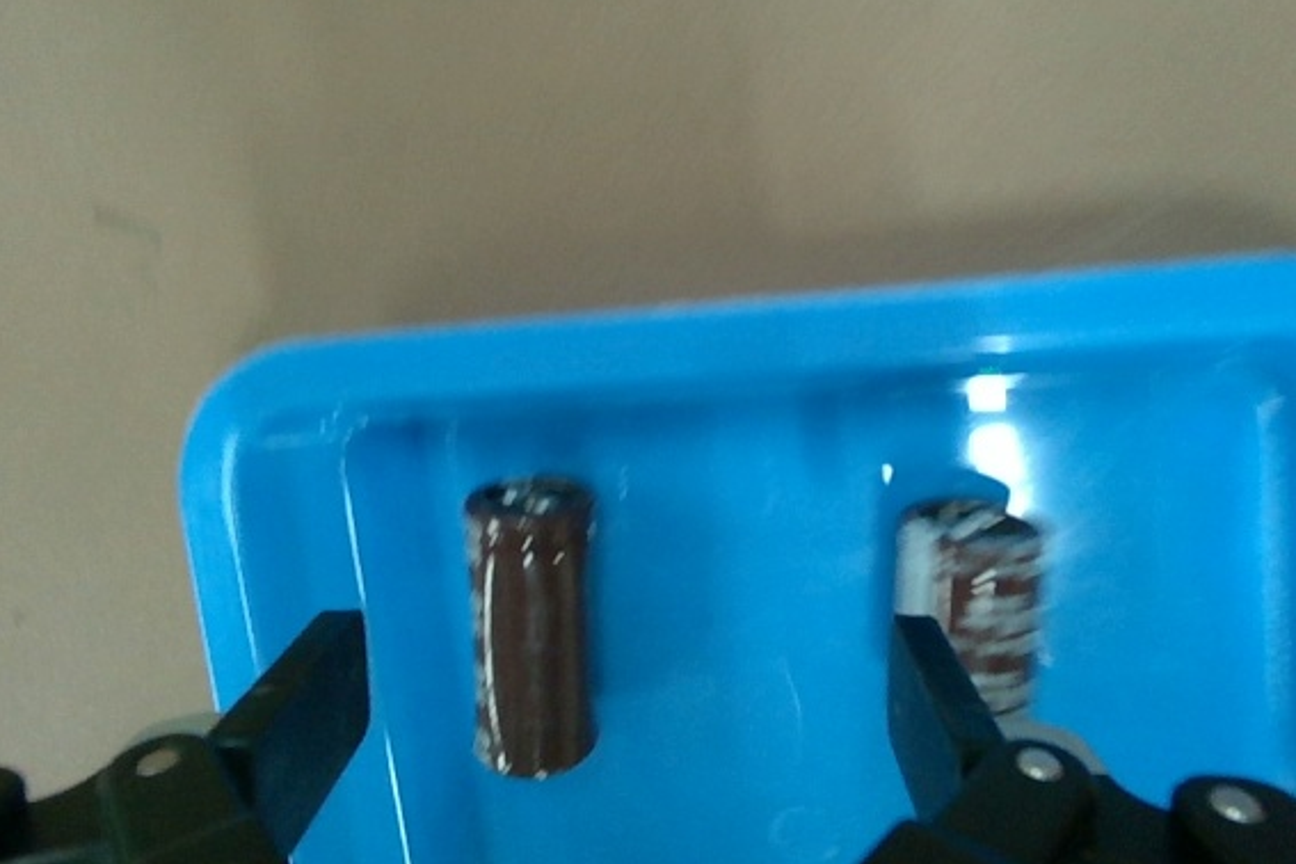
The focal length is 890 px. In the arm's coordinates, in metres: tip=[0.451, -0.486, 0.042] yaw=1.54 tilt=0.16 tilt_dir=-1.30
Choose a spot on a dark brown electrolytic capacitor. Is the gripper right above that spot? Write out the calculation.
Dark brown electrolytic capacitor: at (533, 627)
Where the gripper would land: (671, 560)
Gap right in the picture ≈ -0.026 m
Gap up in the picture ≈ -0.006 m
Picture right, in the arm's axes = (cos(yaw), sin(yaw)) = (cos(1.54), sin(1.54)) = (0.031, 1.000)
Picture up, in the arm's axes = (-sin(yaw), cos(yaw)) = (-1.000, 0.031)
Move = gap right × picture right + gap up × picture up = -0.026 × (0.031, 1.000) + (-0.006) × (-1.000, 0.031) = (0.005, -0.026) m
Goal = tip + move = (0.451, -0.486) + (0.005, -0.026) = (0.456, -0.512) m
Length of the move = √(0.005² + (-0.026)²) = 0.026 m
Lined up (within 0.02 m)? 0.026 ≥ 0.02, so no
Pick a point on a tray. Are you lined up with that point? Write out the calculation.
Tray: at (746, 364)
Where the gripper would land: (671, 560)
Gap right in the picture ≈ 0.021 m
Gap up in the picture ≈ 0.054 m
Picture right, in the arm's axes = (cos(yaw), sin(yaw)) = (cos(1.54), sin(1.54)) = (0.031, 1.000)
Picture up, in the arm's axes = (-sin(yaw), cos(yaw)) = (-1.000, 0.031)
Move = gap right × picture right + gap up × picture up = 0.021 × (0.031, 1.000) + 0.054 × (-1.000, 0.031) = (-0.053, 0.023) m
Goal = tip + move = (0.451, -0.486) + (-0.053, 0.023) = (0.398, -0.463) m
Length of the move = √((-0.053)² + 0.023²) = 0.058 m
Lined up (within 0.02 m)? 0.058 ≥ 0.02, so no
